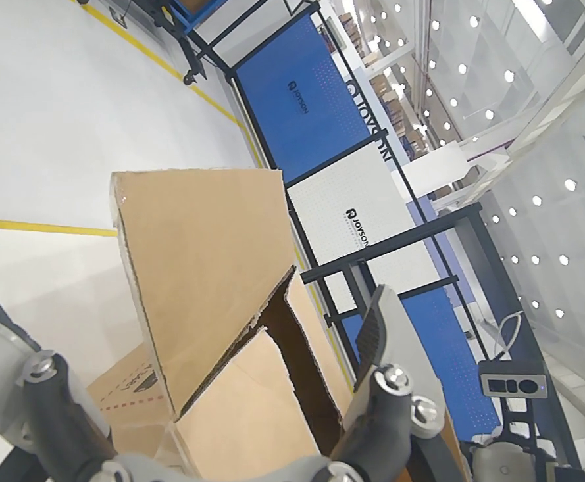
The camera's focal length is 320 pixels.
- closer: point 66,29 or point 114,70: Point 66,29.
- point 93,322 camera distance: 1 ft.
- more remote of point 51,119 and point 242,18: Point 242,18.
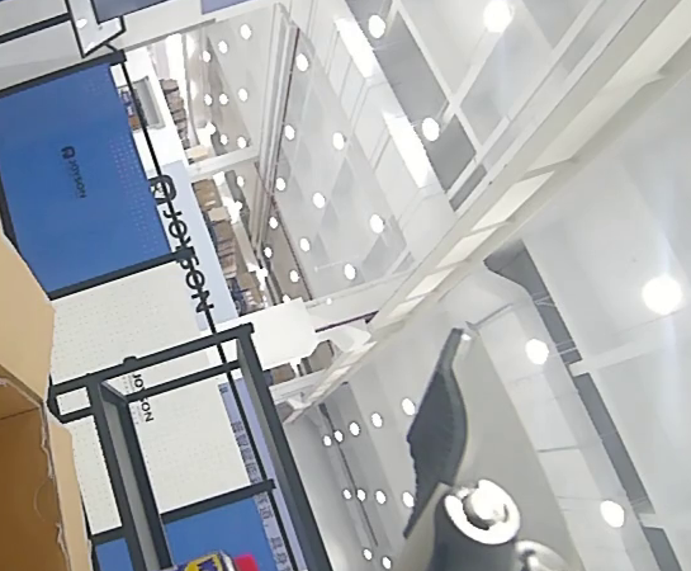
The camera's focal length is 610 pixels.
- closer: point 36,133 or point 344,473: Point 36,133.
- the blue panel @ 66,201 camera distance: 12 ft.
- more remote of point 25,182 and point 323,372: Point 323,372.
